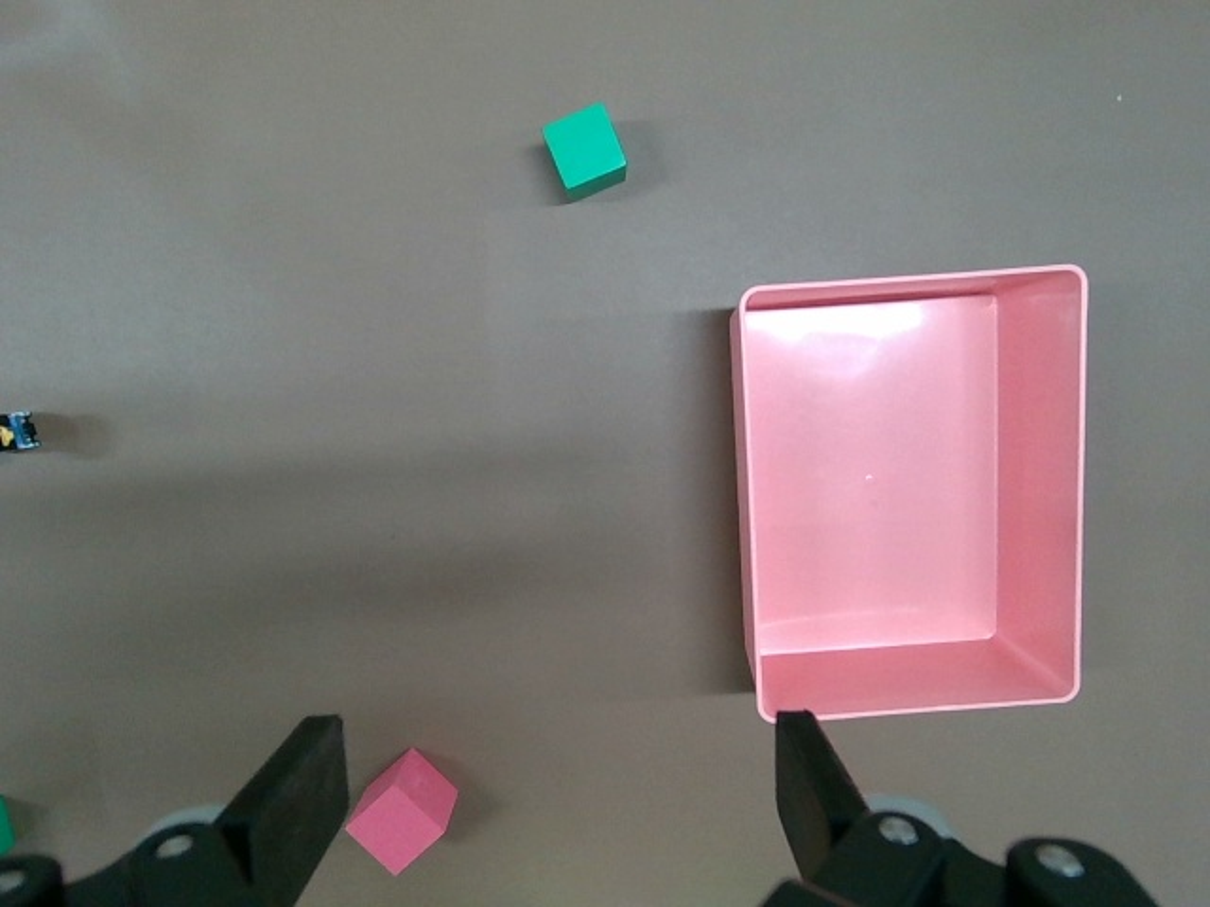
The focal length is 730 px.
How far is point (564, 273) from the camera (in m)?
0.60
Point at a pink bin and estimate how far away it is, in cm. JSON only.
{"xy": [910, 407], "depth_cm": 60.9}
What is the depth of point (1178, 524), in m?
0.62
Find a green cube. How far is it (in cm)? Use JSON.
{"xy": [581, 140], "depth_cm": 53.6}
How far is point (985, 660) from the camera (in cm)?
60.1
